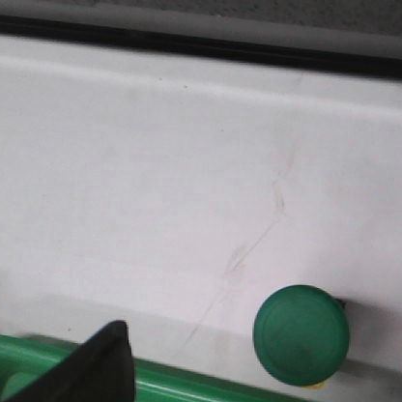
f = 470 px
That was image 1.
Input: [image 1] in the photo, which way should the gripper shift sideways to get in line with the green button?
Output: right
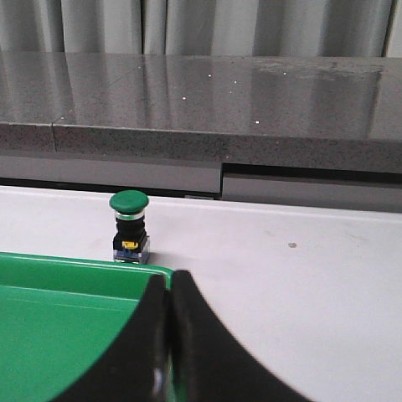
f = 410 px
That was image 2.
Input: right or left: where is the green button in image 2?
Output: left
